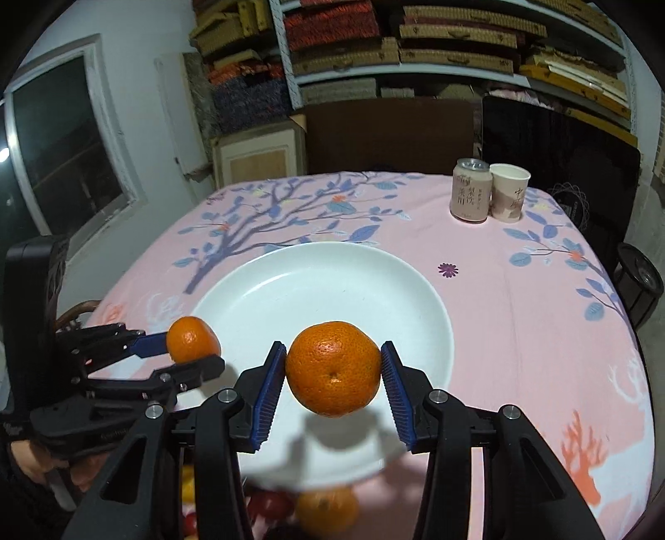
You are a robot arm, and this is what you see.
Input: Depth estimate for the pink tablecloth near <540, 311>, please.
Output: ~21.5 cm
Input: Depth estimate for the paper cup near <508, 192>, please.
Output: ~30.6 cm
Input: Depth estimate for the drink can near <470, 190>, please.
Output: ~32.3 cm
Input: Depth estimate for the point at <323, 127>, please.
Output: ~111.4 cm
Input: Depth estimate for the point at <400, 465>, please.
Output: ~15.0 cm
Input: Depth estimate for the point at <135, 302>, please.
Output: ~33.0 cm
